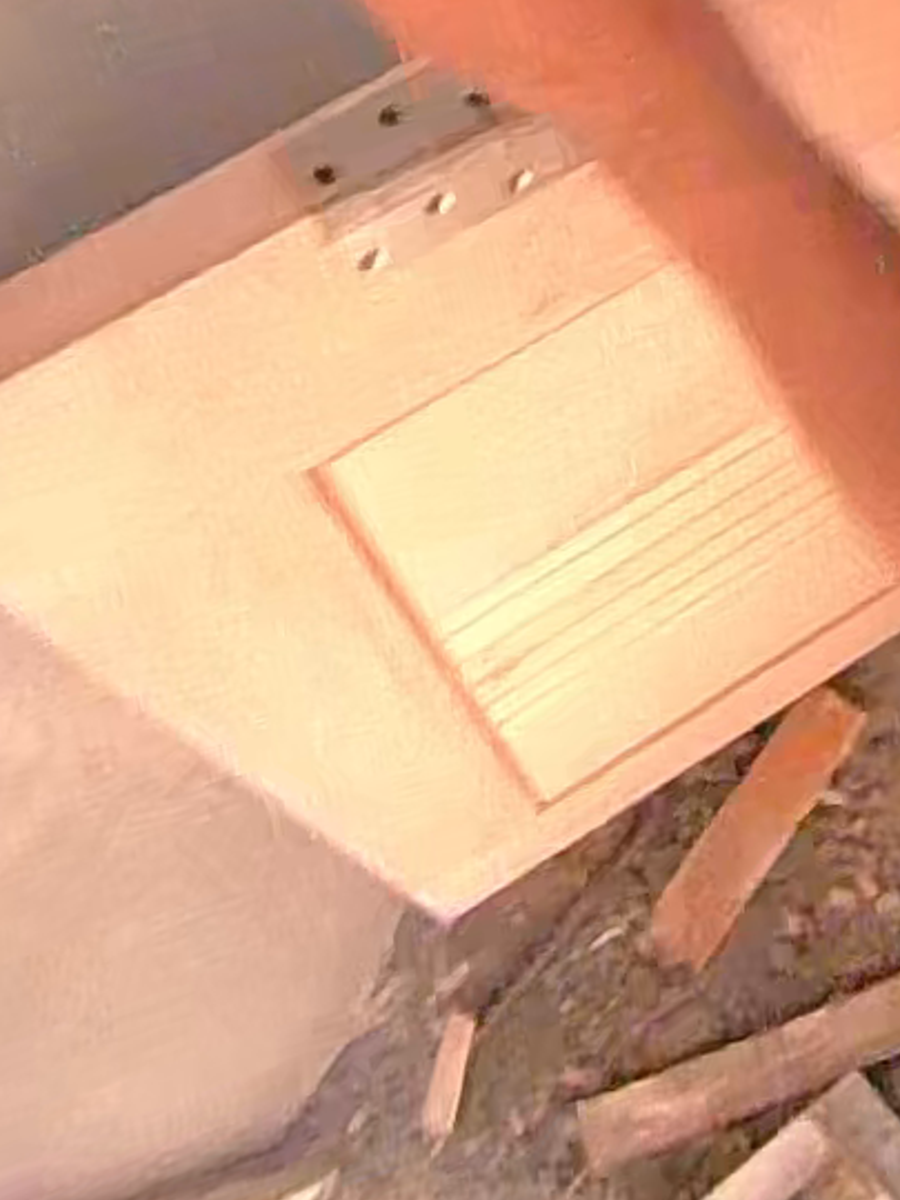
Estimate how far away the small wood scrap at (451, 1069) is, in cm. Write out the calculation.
Edge pixels: (464, 1011), (433, 1144)
Real span ≈ 12.6 cm
Span in pixels = √((464 − 433)² + (1144 − 1011)²) = 137 px
Focal length ≈ 1340 px
Depth = focal length × real span ÷ span in pixels = 1340 × 12.6 ÷ 137 = 123.2 cm
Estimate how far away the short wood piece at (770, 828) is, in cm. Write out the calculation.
Edge pixels: (844, 696), (663, 962)
Real span ≈ 29.9 cm
Span in pixels = √((844 − 663)² + (962 − 696)²) = 322 px
Depth = focal length × real span ÷ span in pixels = 1340 × 29.9 ÷ 322 = 124.4 cm
